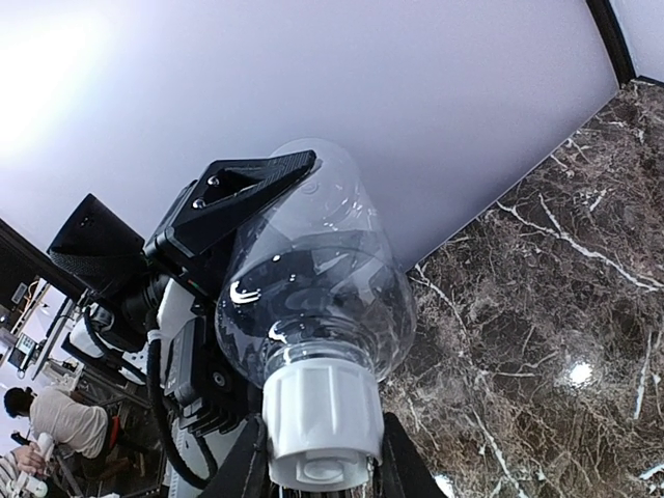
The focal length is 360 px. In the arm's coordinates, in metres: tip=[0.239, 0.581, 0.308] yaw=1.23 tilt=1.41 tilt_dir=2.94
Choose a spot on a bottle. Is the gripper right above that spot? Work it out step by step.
Bottle: at (316, 308)
Where the gripper would land: (323, 430)
Error right in the image ~ 0.008 m
Error up in the image ~ 0.035 m
Image right, in the arm's axes = (cos(yaw), sin(yaw)) = (cos(1.23), sin(1.23)) = (0.334, 0.942)
Image up, in the arm's axes = (-sin(yaw), cos(yaw)) = (-0.942, 0.334)
Move = error right * image right + error up * image up = 0.008 * (0.334, 0.942) + 0.035 * (-0.942, 0.334) = (-0.030, 0.019) m
Target = tip + move = (0.239, 0.581) + (-0.030, 0.019) = (0.209, 0.600) m
Distance to move = sqrt((-0.030)**2 + 0.019**2) = 0.036 m
Lined up (within 0.02 m)? 0.036 >= 0.02, so no
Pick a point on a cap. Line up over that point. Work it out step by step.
Cap: at (322, 402)
Where the gripper would land: (323, 430)
Error right in the image ~ 0.013 m
Error up in the image ~ -0.001 m
Image right, in the arm's axes = (cos(yaw), sin(yaw)) = (cos(1.23), sin(1.23)) = (0.334, 0.942)
Image up, in the arm's axes = (-sin(yaw), cos(yaw)) = (-0.942, 0.334)
Move = error right * image right + error up * image up = 0.013 * (0.334, 0.942) + (-0.001) * (-0.942, 0.334) = (0.005, 0.012) m
Target = tip + move = (0.239, 0.581) + (0.005, 0.012) = (0.244, 0.593) m
Distance to move = sqrt(0.005**2 + 0.012**2) = 0.013 m
Already lined up (within 0.02 m)? 0.013 < 0.02, so yes
